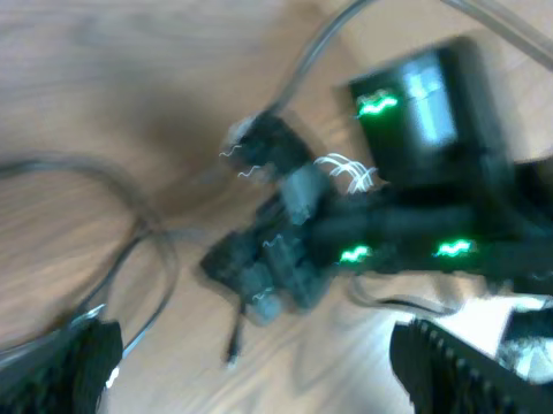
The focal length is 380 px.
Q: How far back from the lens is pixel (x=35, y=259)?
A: 30.7 cm
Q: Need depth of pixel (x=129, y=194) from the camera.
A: 38.1 cm
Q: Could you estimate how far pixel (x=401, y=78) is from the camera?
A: 16.7 cm
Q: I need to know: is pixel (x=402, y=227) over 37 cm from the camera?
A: no
